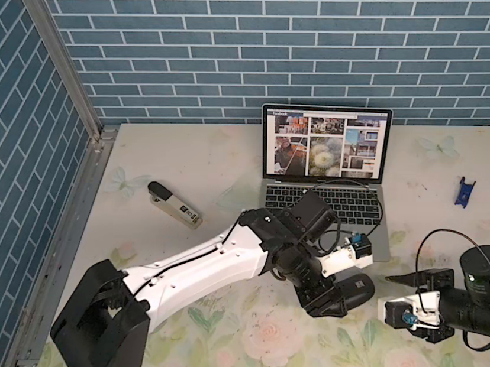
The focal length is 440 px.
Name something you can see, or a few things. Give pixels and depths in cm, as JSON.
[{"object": "blue plastic clip", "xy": [466, 188], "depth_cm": 108.3}, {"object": "grey black handheld remote", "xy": [160, 195], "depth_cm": 102.6}, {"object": "silver open laptop", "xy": [344, 149], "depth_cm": 104.8}]
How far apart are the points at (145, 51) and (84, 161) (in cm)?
37.3
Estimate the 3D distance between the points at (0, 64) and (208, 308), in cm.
64.2
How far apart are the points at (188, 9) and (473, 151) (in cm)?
83.3
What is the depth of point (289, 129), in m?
1.028
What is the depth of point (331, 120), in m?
1.014
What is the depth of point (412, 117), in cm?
124.6
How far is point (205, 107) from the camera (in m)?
1.218
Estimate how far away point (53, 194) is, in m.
1.066
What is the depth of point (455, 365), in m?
0.833
